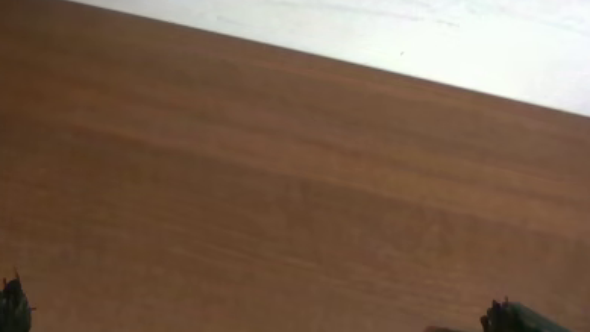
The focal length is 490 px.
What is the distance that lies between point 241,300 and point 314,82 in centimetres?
24.8

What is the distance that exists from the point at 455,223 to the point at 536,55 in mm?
186

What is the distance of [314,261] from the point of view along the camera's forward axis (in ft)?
1.55

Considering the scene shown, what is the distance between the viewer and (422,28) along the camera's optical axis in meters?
0.49

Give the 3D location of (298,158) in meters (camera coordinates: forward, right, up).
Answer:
(0.512, 0.002, 0.008)

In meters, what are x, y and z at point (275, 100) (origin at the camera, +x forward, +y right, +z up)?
(0.535, -0.022, 0.071)

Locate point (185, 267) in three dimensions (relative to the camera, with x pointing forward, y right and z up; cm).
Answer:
(45.5, -10.2, -9.4)

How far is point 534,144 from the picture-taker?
0.55 m

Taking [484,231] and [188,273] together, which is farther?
[484,231]

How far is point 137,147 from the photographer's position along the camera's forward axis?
49.4 centimetres

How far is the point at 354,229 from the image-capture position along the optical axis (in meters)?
0.49

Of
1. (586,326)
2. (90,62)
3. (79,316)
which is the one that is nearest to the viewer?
(79,316)

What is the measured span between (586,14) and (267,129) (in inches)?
12.19

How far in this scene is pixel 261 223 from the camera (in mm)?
480

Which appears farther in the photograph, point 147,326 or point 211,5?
point 211,5

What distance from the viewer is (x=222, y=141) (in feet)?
1.67

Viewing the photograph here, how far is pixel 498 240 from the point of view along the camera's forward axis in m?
0.50

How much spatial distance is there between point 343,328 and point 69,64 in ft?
1.29

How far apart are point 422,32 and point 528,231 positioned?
0.23m

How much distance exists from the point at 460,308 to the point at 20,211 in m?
0.43

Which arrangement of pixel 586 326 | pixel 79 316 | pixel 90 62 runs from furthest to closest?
pixel 90 62
pixel 586 326
pixel 79 316

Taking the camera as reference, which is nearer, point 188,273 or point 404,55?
point 188,273

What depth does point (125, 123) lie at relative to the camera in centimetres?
50.3
